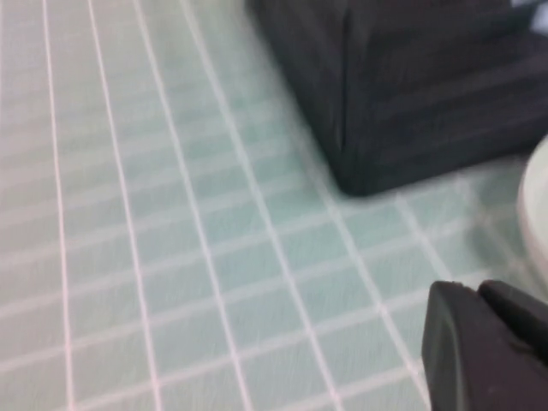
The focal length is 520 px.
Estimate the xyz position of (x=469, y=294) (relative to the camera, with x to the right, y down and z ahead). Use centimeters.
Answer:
(3.9, 1.7, 10.6)

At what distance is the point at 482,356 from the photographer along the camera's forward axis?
81 millimetres

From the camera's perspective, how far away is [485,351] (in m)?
0.083

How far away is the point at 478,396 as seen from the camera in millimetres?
69

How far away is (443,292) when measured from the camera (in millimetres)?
109

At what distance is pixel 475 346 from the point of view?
0.085 metres

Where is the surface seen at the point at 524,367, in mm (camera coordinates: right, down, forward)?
(37, 23, 78)

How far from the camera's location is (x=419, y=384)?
310 millimetres

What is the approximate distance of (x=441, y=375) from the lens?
0.337 feet

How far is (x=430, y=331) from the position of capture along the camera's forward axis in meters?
0.113

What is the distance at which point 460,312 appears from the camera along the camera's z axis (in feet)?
0.318
